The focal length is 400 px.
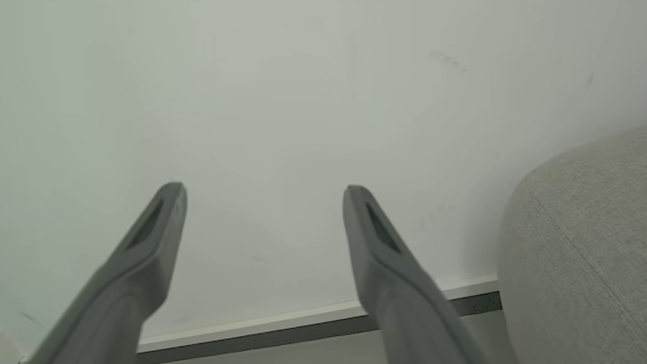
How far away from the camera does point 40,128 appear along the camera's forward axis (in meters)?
0.571

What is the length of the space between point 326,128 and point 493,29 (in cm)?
23.3

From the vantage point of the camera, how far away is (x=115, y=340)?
68 millimetres

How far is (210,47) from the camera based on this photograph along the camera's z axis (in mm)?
513

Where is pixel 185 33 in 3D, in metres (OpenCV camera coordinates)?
(-0.182, -0.196, 0.506)

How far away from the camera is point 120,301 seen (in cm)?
7.4

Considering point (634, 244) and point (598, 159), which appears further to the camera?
point (598, 159)

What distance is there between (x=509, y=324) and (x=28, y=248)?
0.786m

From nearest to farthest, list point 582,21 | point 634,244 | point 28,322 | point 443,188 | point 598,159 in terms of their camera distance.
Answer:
point 634,244 → point 598,159 → point 582,21 → point 443,188 → point 28,322

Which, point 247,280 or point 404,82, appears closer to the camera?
point 404,82

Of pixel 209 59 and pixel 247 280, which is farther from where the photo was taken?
pixel 247 280

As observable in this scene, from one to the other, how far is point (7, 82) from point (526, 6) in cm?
71.2

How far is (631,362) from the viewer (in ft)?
0.874

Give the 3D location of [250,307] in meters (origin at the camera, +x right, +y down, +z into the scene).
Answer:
(-0.135, 0.228, 0.724)

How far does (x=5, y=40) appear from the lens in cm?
51.1

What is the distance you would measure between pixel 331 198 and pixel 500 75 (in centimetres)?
27.6

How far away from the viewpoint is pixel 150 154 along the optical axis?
0.587 m

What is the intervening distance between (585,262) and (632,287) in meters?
0.041

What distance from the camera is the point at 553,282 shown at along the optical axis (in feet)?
1.162

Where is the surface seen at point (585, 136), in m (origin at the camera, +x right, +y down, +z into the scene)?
(0.338, -0.060, 0.559)

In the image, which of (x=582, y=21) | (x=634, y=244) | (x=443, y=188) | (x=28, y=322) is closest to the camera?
(x=634, y=244)

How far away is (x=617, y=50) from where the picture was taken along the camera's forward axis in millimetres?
508

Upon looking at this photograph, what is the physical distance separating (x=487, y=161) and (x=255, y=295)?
17.11 inches
